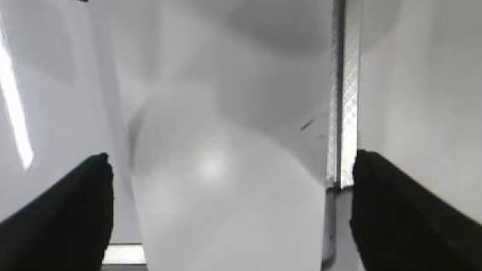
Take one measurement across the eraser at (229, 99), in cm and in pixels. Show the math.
True span ≈ 6.1 cm
Endpoints: (122, 104), (329, 96)
Apparent span = √((329 - 122)² + (104 - 96)²) = 207 px
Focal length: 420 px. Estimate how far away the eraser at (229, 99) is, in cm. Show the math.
Depth = focal length × true span / apparent span = 420 × 6.1 / 207 = 12.4 cm
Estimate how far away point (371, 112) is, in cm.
16.6
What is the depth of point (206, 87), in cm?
12.2
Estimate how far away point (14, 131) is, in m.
0.167
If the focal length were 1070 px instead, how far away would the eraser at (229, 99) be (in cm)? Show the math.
Depth = focal length × true span / apparent span = 1070 × 6.1 / 207 = 31.5 cm
